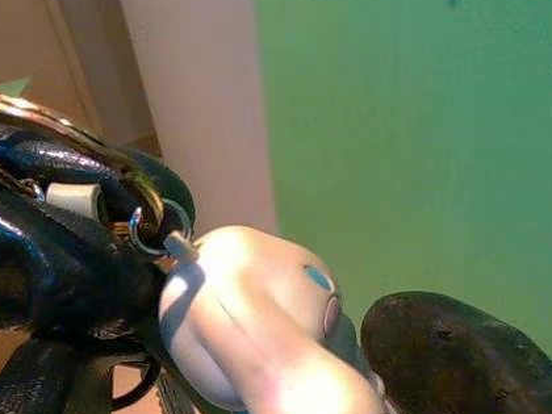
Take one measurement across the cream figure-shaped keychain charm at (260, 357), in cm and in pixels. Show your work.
Physical span ≈ 2.4 cm
Opposite edges: (194, 384), (334, 328)
Span in the image = sqrt((334 - 194)^2 + (384 - 328)^2) = 151 px
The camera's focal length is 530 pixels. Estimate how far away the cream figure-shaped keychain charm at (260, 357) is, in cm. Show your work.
Depth = focal length * physical span / span in the image = 530 * 2.4 / 151 = 8.4 cm
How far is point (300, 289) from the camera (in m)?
0.083
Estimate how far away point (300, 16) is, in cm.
30.9
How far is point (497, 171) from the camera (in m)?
0.208
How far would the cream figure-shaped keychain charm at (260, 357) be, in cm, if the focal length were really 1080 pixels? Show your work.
Depth = focal length * physical span / span in the image = 1080 * 2.4 / 151 = 17.2 cm
